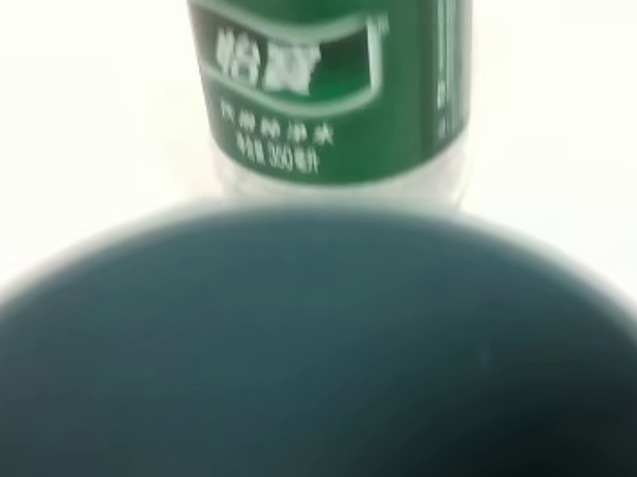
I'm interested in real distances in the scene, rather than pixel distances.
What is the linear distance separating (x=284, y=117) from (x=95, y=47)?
137 millimetres

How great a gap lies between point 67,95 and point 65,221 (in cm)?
5.9

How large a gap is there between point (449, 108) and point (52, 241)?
10.4 cm

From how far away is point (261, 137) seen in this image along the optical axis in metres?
0.225

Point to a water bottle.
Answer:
(318,9)

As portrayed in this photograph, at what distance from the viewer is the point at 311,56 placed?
0.210 metres

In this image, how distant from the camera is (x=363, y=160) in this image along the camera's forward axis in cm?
22.6

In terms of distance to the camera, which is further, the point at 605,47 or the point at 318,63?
the point at 605,47

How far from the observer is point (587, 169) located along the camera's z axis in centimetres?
28.0

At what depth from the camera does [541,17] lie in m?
0.339

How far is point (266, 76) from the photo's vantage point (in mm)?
215

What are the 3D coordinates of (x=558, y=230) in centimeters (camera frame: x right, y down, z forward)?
(5.8, -0.2, 26.1)

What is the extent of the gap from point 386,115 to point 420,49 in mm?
15

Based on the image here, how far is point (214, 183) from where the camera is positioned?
0.281m

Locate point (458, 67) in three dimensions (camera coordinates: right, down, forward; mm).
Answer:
(30, -37, 231)

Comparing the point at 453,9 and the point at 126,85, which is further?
the point at 126,85

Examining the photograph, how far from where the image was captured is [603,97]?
1.002 feet

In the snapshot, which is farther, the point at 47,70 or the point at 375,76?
the point at 47,70
